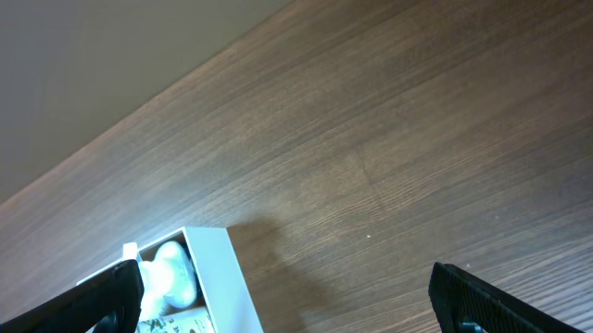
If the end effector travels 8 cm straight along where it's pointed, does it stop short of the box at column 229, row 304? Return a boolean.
True

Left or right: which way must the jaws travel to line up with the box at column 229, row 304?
Left, I think.

